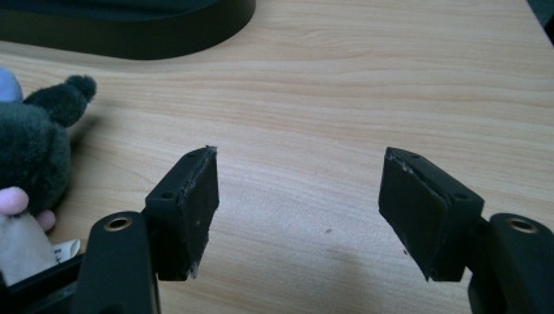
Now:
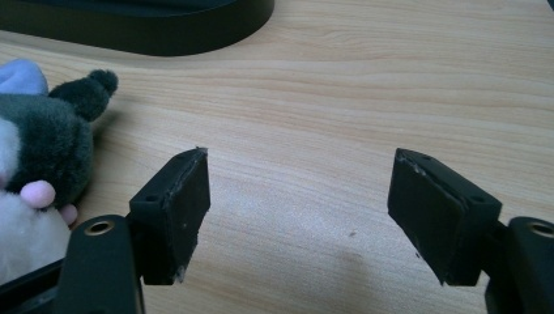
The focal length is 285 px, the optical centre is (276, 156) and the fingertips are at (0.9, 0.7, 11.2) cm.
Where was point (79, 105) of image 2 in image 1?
[54, 111]
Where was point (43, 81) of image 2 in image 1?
[17, 88]
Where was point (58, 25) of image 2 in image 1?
[37, 31]
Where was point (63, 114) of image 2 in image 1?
[36, 120]
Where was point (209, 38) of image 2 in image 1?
[190, 41]
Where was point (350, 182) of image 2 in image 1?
[328, 179]
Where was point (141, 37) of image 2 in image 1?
[121, 41]
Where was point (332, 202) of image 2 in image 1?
[309, 199]
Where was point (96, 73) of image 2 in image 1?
[73, 79]
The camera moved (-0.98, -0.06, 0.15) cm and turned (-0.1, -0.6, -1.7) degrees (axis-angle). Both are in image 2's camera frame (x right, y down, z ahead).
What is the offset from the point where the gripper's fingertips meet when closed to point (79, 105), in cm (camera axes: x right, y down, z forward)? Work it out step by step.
Match in image 1: (54, 111)
Lens distortion: small
Corrected for the turn = (54, 111) rotated by (0.1, 0.6, 1.7) degrees = (60, 104)
Parallax in x = 60 - 79 = -19 px
Pixels from centre = 60 - 276 = -216 px
Depth = (focal length × move right - pixels from centre × move ahead) / parallax = (285 × (-0.98) - (-216) × 0.15) / (-19) = (-279.3 - (-32.4)) / (-19) = -246.9 / (-19) = 13.0 cm
Right of the camera = (x - centre x) × depth / focal length = (79 - 276) × 13.0 / 285 = -9.0 cm
Down from the camera = (y - centre y) × depth / focal length = (105 - 156) × 13.0 / 285 = -2.3 cm
Offset = (right, down, depth) - fingertips = (-9.0, -2.3, 13.0) - (0.9, 0.7, 11.2) = (-9.9, -3.0, 1.8) cm
Would the fingertips close on that exact spot? no
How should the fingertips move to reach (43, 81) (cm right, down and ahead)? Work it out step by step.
Match in image 1: (17, 88)
Lens distortion: small
Corrected for the turn = (17, 88) rotated by (0.1, 0.6, 1.7) degrees = (24, 81)
Parallax in x = 24 - 43 = -19 px
Pixels from centre = 24 - 276 = -252 px
Depth = (focal length × move right - pixels from centre × move ahead) / parallax = (285 × (-0.98) - (-252) × 0.15) / (-19) = (-279.3 - (-37.8)) / (-19) = -241.5 / (-19) = 12.7 cm
Right of the camera = (x - centre x) × depth / focal length = (43 - 276) × 12.7 / 285 = -10.4 cm
Down from the camera = (y - centre y) × depth / focal length = (81 - 156) × 12.7 / 285 = -3.3 cm
Offset = (right, down, depth) - fingertips = (-10.4, -3.3, 12.7) - (0.9, 0.7, 11.2) = (-11.3, -4.0, 1.5) cm
Would the fingertips close on that exact spot? no
